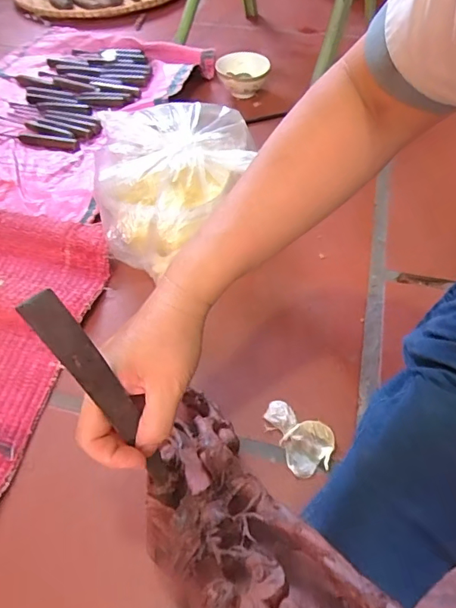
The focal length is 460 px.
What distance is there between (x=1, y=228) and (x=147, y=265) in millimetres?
228

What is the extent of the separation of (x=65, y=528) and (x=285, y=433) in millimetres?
229

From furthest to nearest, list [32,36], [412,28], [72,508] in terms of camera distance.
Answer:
1. [32,36]
2. [72,508]
3. [412,28]

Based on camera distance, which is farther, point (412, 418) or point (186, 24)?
point (186, 24)

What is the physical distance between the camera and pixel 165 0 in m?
1.170

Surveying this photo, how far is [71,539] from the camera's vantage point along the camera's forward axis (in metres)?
0.453

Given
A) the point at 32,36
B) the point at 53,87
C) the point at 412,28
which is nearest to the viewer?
the point at 412,28

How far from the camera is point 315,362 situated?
0.551m

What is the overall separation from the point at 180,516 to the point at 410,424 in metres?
0.173

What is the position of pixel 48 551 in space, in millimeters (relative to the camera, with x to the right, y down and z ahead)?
(-164, 224, 446)

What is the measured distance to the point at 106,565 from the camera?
0.441 metres

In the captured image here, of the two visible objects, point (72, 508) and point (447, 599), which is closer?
point (447, 599)

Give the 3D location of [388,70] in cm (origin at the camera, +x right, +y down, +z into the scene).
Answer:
(9.7, -14.0, 26.3)

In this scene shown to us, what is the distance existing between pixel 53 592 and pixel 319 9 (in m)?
1.236

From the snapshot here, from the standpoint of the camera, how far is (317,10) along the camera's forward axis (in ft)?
3.535

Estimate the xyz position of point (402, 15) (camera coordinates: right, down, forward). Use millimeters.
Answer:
(100, -165, 249)

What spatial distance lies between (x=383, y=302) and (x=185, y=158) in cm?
31.5

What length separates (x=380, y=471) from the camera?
1.087 feet

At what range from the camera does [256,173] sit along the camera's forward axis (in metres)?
0.321

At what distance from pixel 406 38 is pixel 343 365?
382 mm

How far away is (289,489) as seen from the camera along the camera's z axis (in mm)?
465

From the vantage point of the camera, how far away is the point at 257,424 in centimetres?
50.5

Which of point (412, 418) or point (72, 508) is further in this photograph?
point (72, 508)
